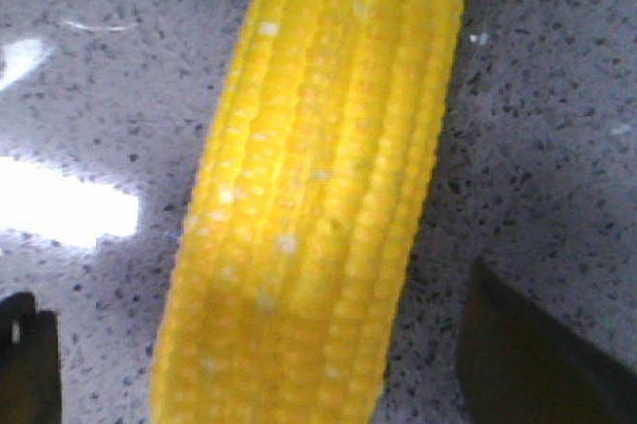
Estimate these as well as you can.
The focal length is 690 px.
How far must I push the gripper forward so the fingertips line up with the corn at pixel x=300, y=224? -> ~2.5 cm
